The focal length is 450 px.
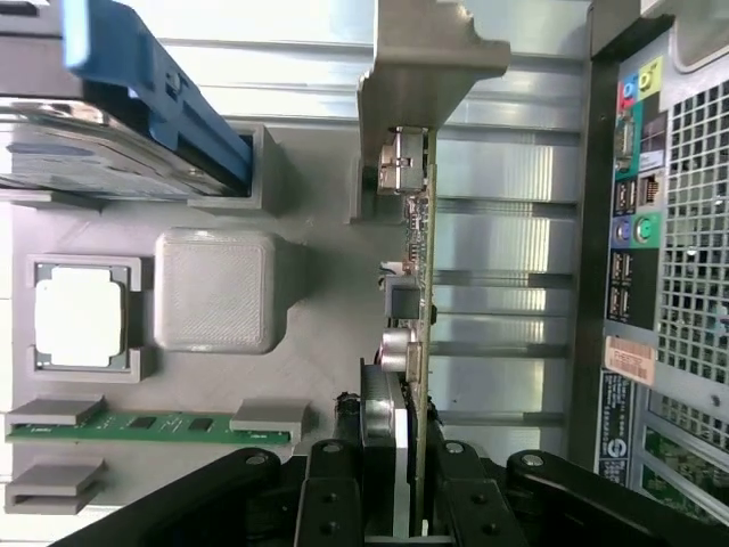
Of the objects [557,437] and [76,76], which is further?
[557,437]

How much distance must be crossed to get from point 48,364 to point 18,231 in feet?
0.238

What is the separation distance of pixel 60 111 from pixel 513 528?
0.119 meters

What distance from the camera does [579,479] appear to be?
94mm

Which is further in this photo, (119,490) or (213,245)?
(119,490)

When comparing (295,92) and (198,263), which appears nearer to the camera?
(198,263)

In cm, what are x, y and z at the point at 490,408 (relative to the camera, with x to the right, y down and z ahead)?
(7.2, 7.3, 25.3)

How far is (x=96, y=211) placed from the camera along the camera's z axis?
0.765ft

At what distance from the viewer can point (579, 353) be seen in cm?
23.7

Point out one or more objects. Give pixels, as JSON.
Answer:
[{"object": "upright graphics card", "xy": [412, 261]}]

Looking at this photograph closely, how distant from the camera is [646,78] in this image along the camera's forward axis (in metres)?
0.206

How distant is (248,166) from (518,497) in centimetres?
16.3

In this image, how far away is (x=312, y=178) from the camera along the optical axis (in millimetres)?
239

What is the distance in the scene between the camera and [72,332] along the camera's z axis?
0.222m

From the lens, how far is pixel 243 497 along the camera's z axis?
92 millimetres

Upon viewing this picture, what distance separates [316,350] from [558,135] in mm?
178

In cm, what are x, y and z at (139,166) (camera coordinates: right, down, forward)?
(-7.2, -3.6, 14.4)

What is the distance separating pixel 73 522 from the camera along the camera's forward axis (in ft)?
0.822
